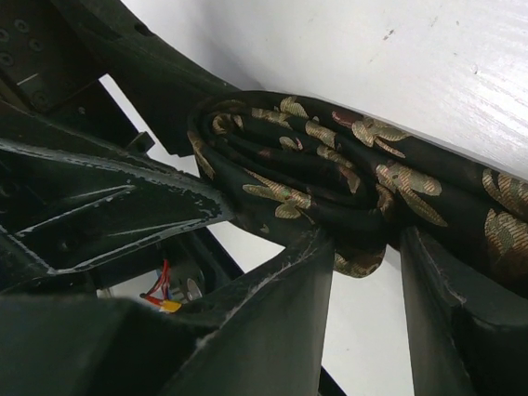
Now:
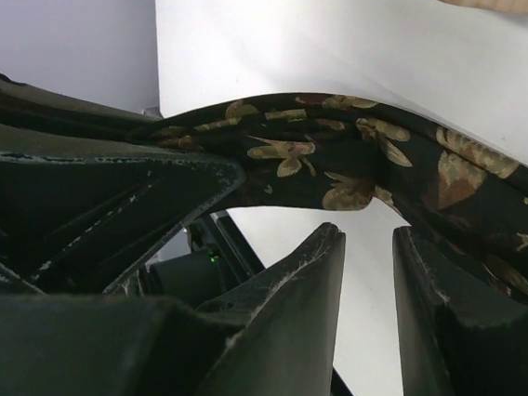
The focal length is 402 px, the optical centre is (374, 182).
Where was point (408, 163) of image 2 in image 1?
moved
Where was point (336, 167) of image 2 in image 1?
moved
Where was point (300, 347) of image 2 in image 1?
on the gripper
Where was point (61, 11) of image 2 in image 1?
out of view
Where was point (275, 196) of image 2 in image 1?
moved
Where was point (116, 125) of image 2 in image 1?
moved
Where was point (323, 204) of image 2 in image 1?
moved
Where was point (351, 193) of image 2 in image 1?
moved
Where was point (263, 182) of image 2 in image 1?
moved
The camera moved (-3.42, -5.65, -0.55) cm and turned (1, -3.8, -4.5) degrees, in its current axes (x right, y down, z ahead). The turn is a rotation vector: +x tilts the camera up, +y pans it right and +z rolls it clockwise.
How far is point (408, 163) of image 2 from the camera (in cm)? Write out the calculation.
Match in image 1: it moved, so can't triangulate
Depth by eye ≈ 16.7 cm
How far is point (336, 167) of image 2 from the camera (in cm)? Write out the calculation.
Match in image 1: it moved, so can't triangulate
Depth by eye ≈ 17.0 cm
